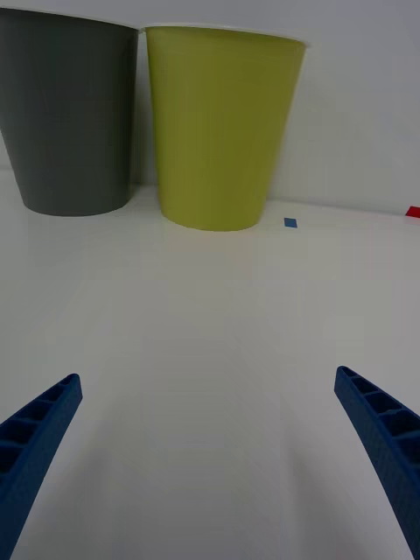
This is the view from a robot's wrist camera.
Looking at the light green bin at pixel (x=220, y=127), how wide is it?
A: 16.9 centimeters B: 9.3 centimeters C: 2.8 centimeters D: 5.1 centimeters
A
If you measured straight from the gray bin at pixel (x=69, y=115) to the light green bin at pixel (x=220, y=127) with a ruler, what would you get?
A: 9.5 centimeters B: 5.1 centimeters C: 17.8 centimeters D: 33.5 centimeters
C
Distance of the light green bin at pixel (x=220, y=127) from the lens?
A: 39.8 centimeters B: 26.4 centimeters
A
